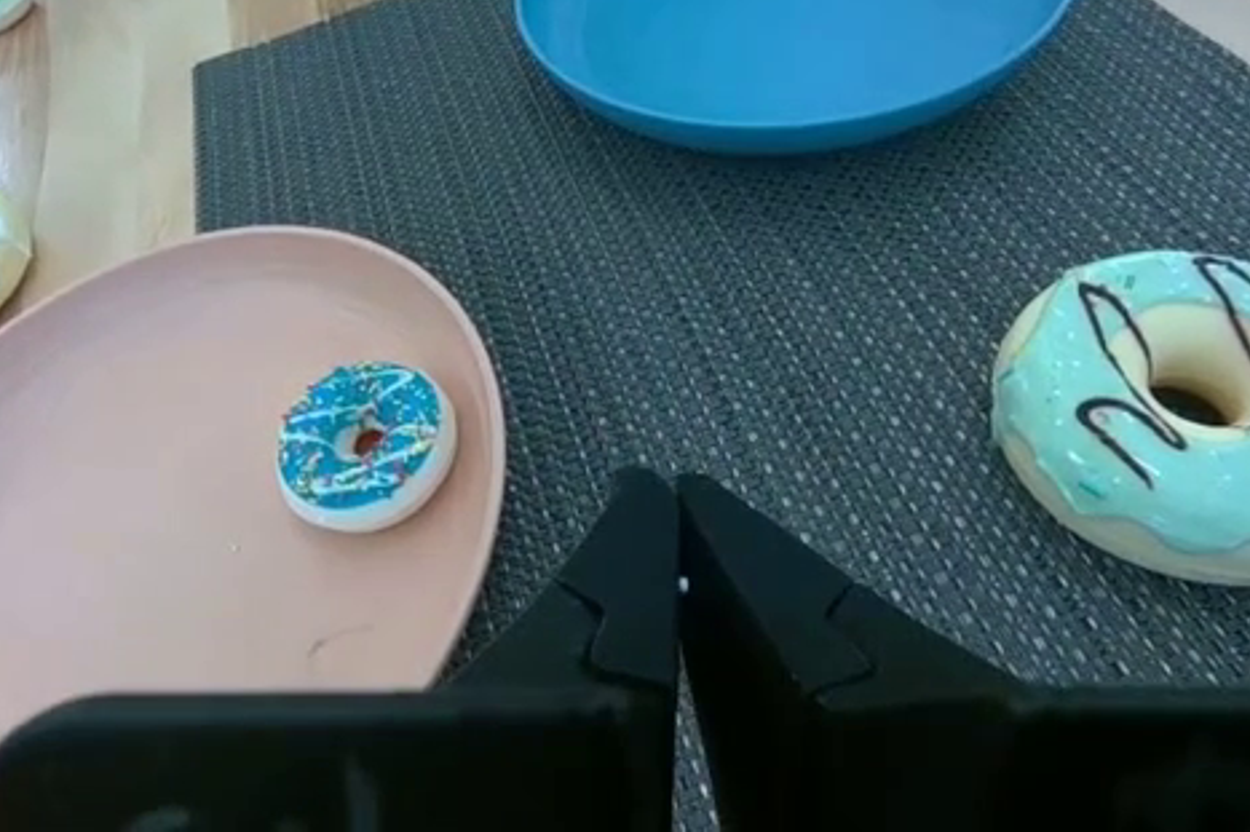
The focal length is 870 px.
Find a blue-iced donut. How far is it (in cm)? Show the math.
Location: (368, 429)
Opposite edges: (279, 446), (453, 446)
Span in pixels = 453 - 279 = 174 px
Real span: about 4.7 cm
Depth = focal length * real span / span in pixels = 870 * 4.7 / 174 = 23.5 cm
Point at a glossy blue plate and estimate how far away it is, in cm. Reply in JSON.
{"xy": [774, 12], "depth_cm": 34.0}
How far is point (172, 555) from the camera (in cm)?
23.8
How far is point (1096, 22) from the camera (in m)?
0.313
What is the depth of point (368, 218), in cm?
31.6
